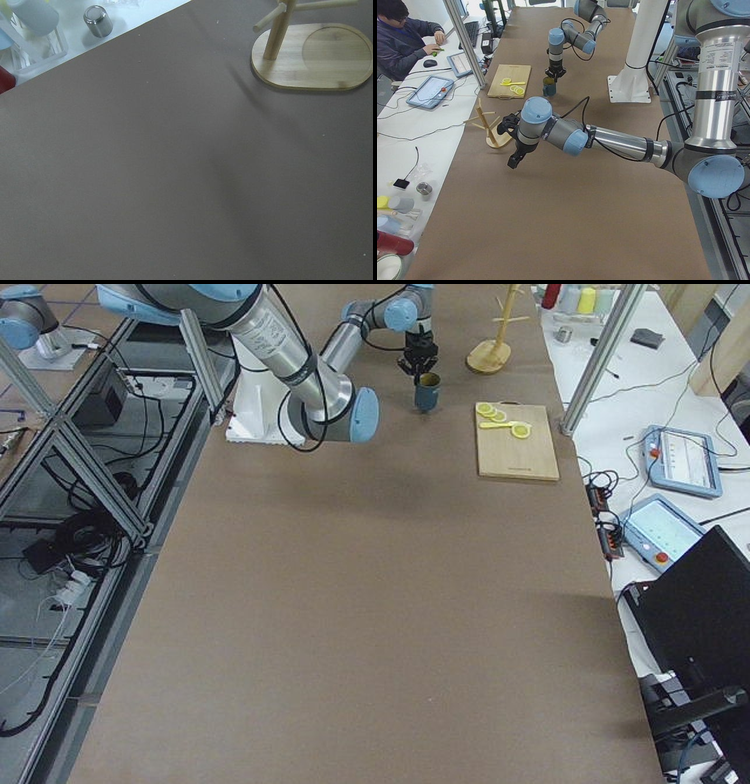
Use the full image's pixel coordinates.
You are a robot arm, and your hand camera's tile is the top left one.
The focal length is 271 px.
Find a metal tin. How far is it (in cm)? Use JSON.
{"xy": [97, 20], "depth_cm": 64.0}
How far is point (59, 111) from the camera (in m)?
0.52
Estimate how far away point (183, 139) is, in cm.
47.6
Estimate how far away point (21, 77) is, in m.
0.66
